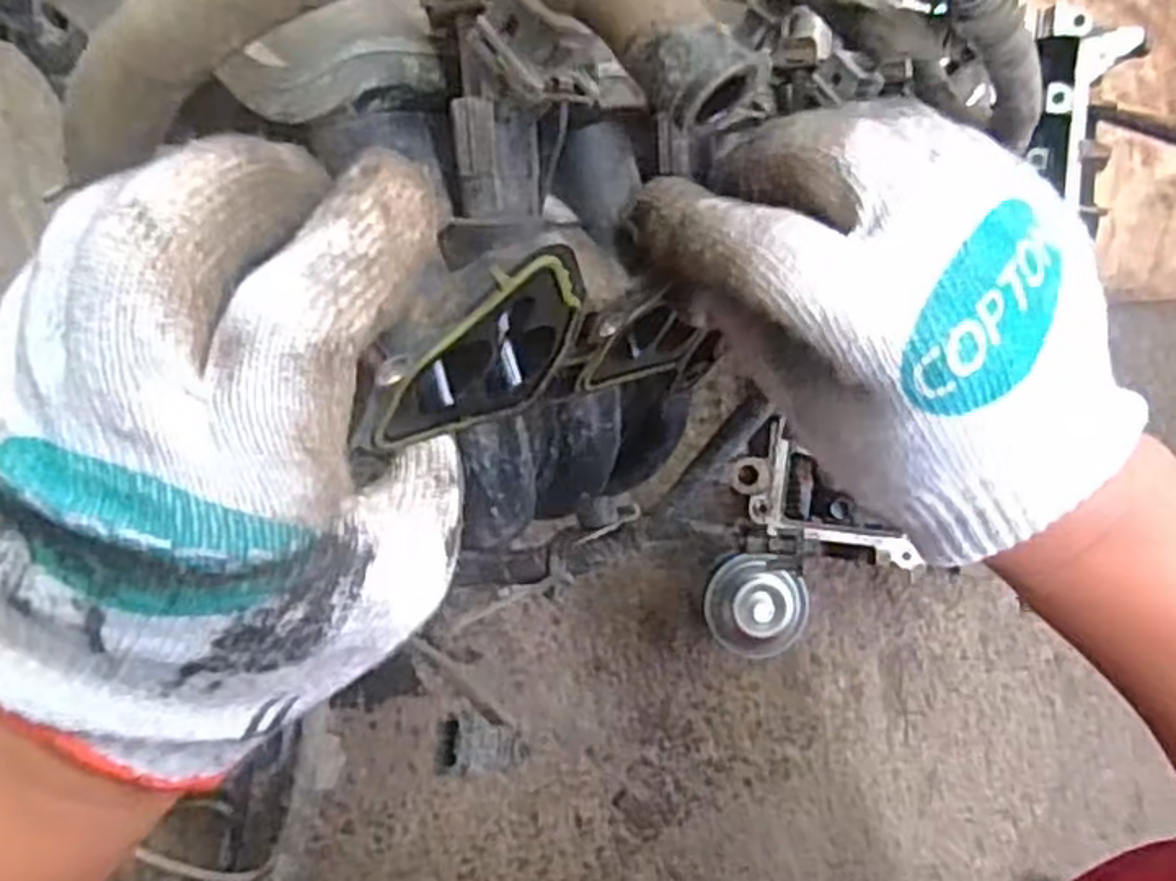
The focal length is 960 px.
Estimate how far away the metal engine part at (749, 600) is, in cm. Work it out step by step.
Endpoints: (701, 606), (810, 606)
Physical size: about 5.9 cm
Size in the image = 810 - 701 = 109 px
Distance = focal length * physical size / size in the image = 960 * 5.9 / 109 = 52.0 cm
